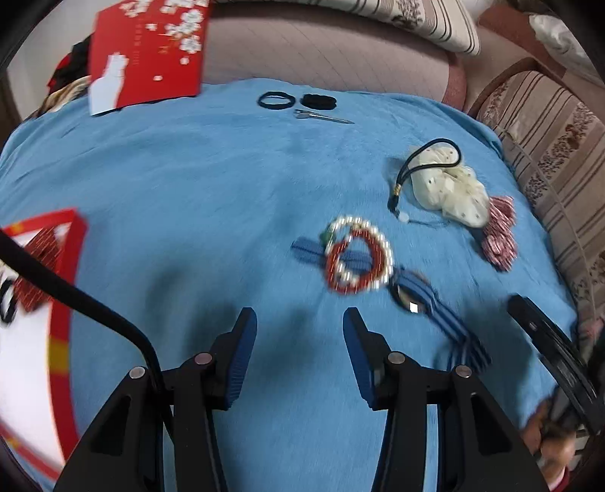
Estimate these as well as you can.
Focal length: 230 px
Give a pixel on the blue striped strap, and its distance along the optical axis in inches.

column 434, row 307, 7 inches

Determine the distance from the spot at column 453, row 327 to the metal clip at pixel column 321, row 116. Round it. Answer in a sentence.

I get 12 inches.

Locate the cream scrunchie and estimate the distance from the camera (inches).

column 451, row 189, 9 inches

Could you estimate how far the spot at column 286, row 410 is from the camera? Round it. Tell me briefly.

Roughly 5 inches.

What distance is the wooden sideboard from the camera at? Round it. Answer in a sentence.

I can't spot any wooden sideboard.

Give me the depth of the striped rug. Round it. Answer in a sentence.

I can't tell, because I don't see any striped rug.

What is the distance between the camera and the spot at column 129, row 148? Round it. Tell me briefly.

Somewhere near 8 inches.

